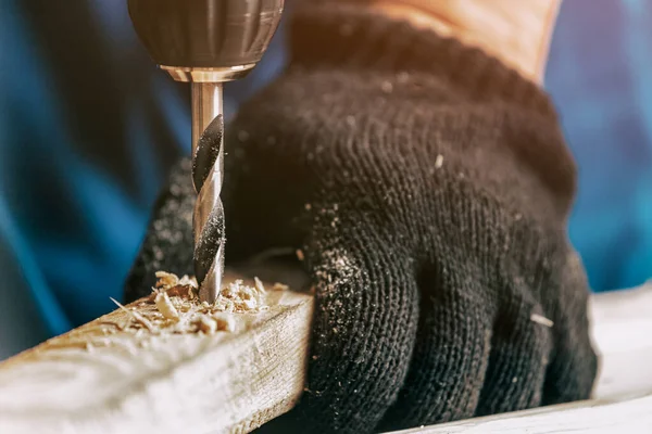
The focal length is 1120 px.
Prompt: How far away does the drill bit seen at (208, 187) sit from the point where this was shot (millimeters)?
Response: Depth: 315 millimeters.

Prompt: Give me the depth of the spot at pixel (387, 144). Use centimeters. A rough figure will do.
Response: That's 37 centimeters.

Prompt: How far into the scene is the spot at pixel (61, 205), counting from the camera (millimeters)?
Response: I'd say 413 millimeters.

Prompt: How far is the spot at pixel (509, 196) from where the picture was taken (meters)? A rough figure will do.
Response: About 0.38 meters.

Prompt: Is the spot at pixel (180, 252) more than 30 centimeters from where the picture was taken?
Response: yes

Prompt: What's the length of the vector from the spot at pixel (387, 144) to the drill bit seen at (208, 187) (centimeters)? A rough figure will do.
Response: Estimated: 8 centimeters.

